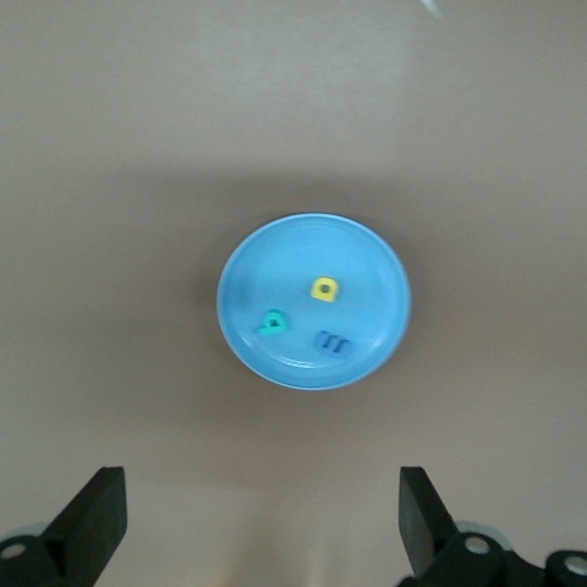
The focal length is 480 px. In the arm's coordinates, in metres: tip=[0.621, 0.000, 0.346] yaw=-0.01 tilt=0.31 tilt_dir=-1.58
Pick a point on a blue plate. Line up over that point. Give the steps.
Blue plate: at (312, 296)
Spot straight below the gripper: (281, 230)
Offset right in the image ≈ 0.031 m
Offset up in the image ≈ -0.075 m
Image right, in the arm's axes = (cos(yaw), sin(yaw)) = (cos(-0.01), sin(-0.01)) = (1.000, -0.010)
Image up, in the arm's axes = (-sin(yaw), cos(yaw)) = (0.010, 1.000)
Move = offset right · image right + offset up · image up = 0.031 · (1.000, -0.010) + (-0.075) · (0.010, 1.000) = (0.030, -0.075) m
New position = tip + move = (0.621, 0.000) + (0.030, -0.075) = (0.651, -0.075) m
Length of the move = √(0.030² + (-0.075)²) = 0.081 m
Already lined up (within 0.02 m)? 0.081 ≥ 0.02, so no
